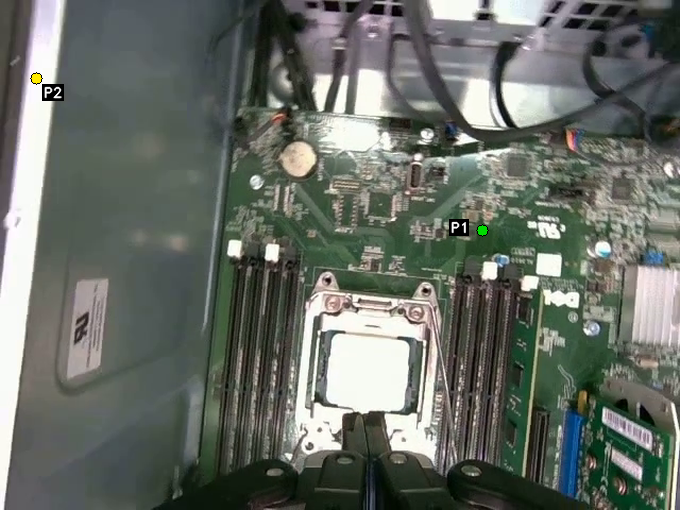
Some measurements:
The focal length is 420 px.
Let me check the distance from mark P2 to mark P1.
20.9 centimeters.

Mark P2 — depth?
9.4 centimeters.

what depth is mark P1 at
23.8 centimeters.

